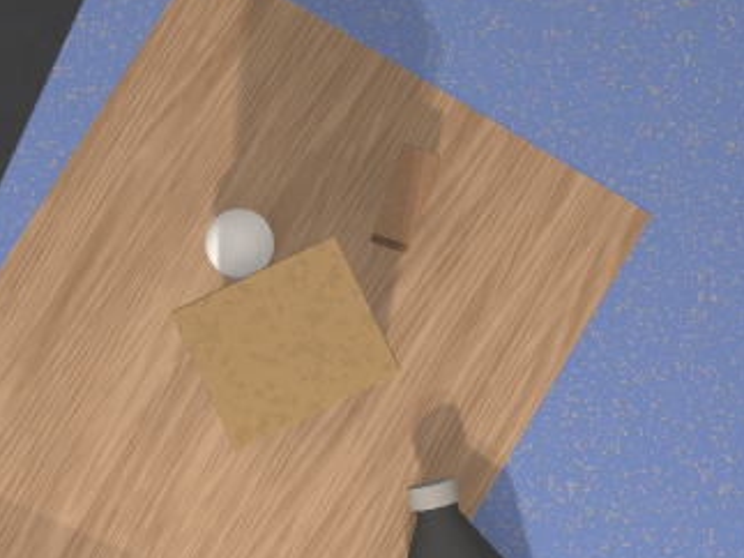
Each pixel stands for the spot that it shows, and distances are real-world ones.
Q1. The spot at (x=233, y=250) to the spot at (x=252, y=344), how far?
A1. 5.9 inches

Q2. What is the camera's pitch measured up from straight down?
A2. 8°

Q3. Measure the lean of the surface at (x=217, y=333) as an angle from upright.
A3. 90°

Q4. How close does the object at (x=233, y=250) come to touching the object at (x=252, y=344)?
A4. 1.0 inches

